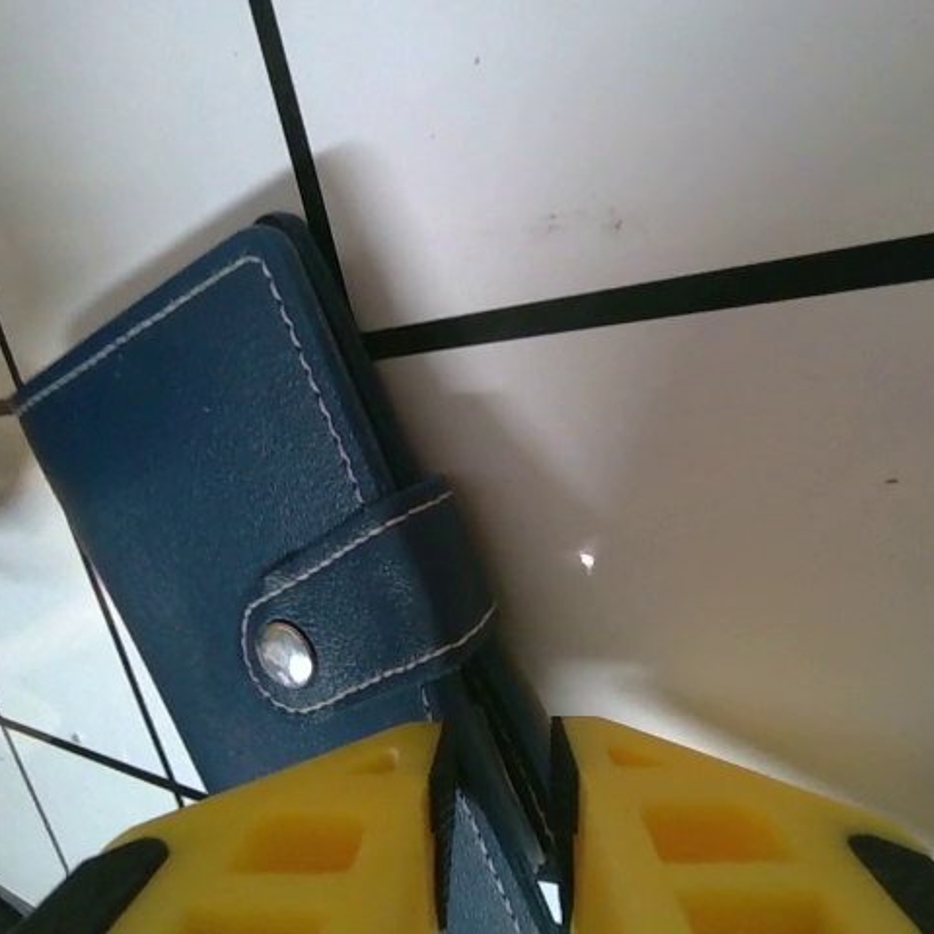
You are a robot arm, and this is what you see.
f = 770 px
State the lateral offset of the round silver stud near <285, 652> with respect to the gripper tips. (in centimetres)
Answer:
3.0 centimetres left
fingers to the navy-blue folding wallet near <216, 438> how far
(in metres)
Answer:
0.056 metres
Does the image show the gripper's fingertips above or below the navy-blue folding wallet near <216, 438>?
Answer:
below
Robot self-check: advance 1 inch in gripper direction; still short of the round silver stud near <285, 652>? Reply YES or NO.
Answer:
NO
